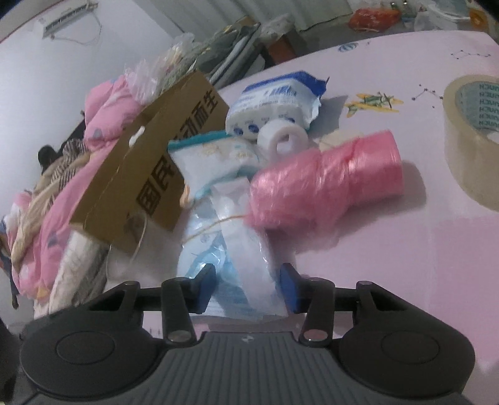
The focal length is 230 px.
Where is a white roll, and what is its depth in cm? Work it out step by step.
Position in the image: (273, 142)
Endpoints: (258, 147), (303, 129)
Size in the image = √((303 − 258)² + (147 − 129)²) = 48 px
Physical size ≈ 4.7 cm
Depth = focal length × physical size / size in the image = 230 × 4.7 / 48 = 22.5 cm
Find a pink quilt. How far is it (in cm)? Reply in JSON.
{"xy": [111, 107], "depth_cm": 66.6}
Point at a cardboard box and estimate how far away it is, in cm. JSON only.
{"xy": [137, 178], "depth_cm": 25.4}
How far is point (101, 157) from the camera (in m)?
0.56
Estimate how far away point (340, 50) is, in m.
0.31
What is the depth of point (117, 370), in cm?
4.2
